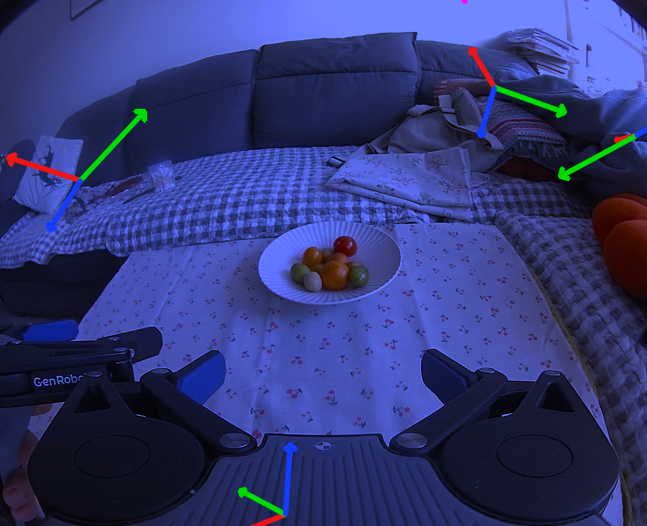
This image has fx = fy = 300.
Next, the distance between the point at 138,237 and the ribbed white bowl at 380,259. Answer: It's about 21.3 inches.
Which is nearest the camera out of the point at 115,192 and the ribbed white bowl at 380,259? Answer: The ribbed white bowl at 380,259, by the look of it.
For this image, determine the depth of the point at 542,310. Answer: Estimated at 13.6 inches.
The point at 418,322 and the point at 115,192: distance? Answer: About 42.6 inches.
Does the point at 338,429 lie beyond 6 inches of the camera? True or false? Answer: true
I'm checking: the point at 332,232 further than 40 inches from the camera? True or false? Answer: false
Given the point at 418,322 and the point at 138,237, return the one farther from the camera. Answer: The point at 138,237 is further away.
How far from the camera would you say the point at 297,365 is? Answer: The point at 297,365 sits about 13.8 inches away.
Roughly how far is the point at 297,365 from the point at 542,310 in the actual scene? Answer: They're about 13.7 inches apart.
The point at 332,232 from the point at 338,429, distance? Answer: Straight line: 13.3 inches.
